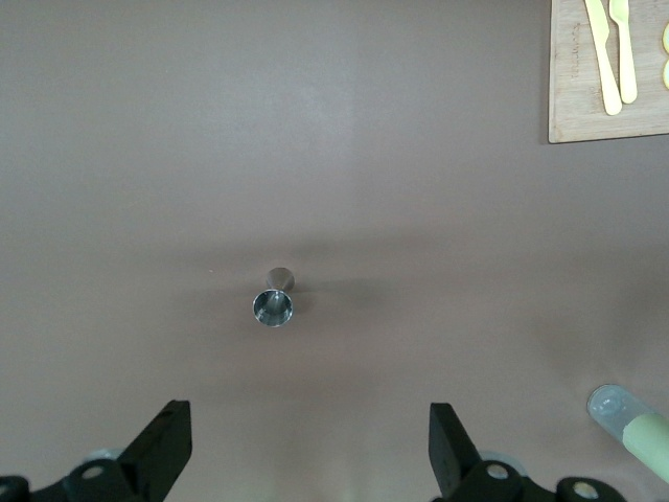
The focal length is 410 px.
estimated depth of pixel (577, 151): 0.588 m
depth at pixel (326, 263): 0.598 m
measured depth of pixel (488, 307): 0.634 m
